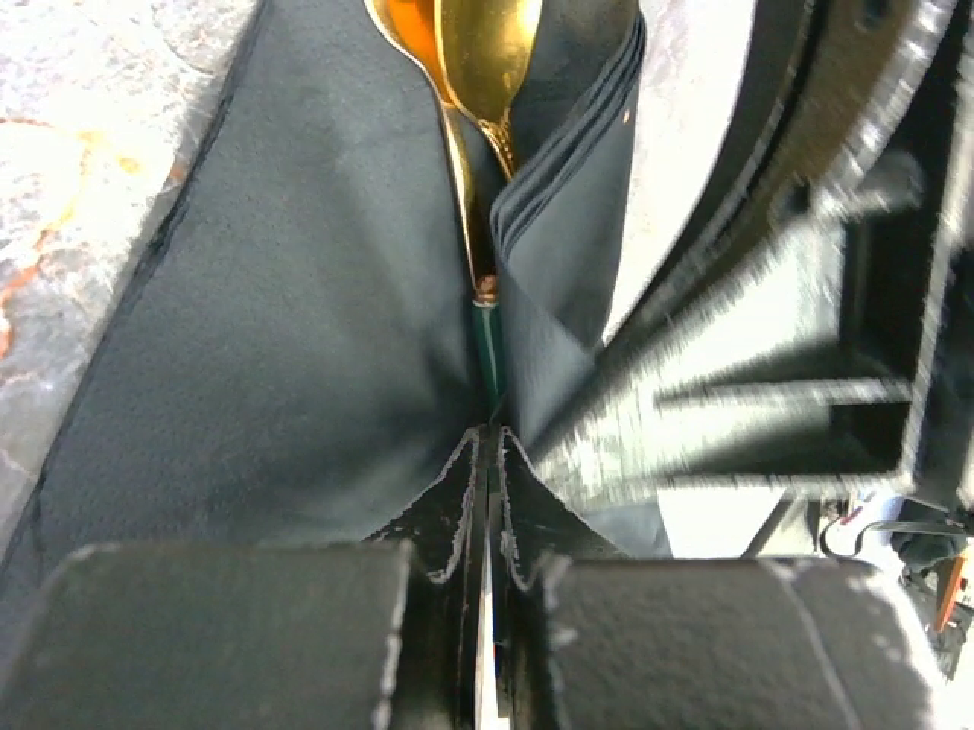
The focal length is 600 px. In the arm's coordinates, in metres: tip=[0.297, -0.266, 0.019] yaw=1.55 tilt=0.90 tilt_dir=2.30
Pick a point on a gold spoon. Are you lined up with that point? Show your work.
Gold spoon: pixel (484, 37)
Where the gripper would land, going straight down: (488, 442)
Error right in the image ~ 0.004 m
Error up in the image ~ 0.092 m
Image right, in the arm's axes = (cos(yaw), sin(yaw)) = (cos(1.55), sin(1.55)) = (0.021, 1.000)
Image up, in the arm's axes = (-sin(yaw), cos(yaw)) = (-1.000, 0.021)
Move = error right * image right + error up * image up = 0.004 * (0.021, 1.000) + 0.092 * (-1.000, 0.021) = (-0.092, 0.006) m
Goal = tip + move = (0.297, -0.266) + (-0.092, 0.006) = (0.205, -0.260) m
Distance to move = sqrt((-0.092)**2 + 0.006**2) = 0.092 m
Lined up (within 0.02 m)? 0.092 >= 0.02, so no
